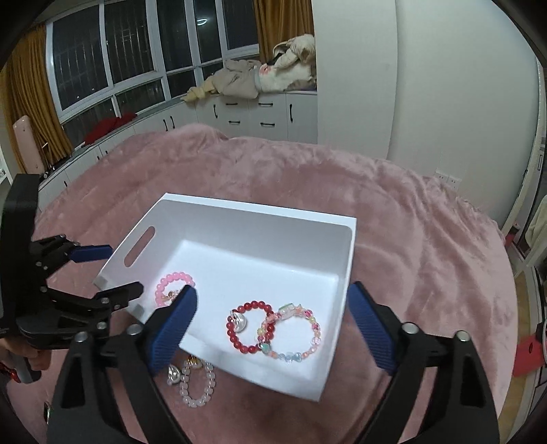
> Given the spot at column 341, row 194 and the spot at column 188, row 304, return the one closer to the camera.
the spot at column 188, row 304
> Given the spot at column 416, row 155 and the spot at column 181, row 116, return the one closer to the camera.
the spot at column 416, row 155
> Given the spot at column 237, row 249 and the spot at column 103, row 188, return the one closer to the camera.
the spot at column 237, row 249
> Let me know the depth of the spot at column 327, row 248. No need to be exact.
about 0.25 m
